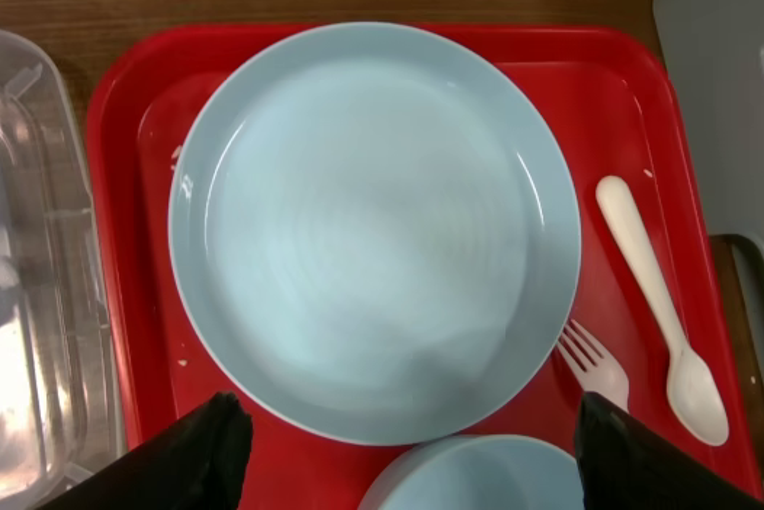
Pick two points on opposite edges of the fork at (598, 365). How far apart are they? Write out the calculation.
Physical size ≈ 2.4 cm
Edges: (580, 384), (611, 353)
Size in the image = √((611 − 580)² + (384 − 353)²) = 44 px
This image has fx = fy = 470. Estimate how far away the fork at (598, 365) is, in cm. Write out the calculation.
Depth = focal length × physical size / size in the image = 470 × 2.4 / 44 = 25.6 cm
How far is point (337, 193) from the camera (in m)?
0.215
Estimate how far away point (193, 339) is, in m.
0.191
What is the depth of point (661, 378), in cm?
26.0
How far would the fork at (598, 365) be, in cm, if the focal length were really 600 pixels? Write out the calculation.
Depth = focal length × physical size / size in the image = 600 × 2.4 / 44 = 32.7 cm
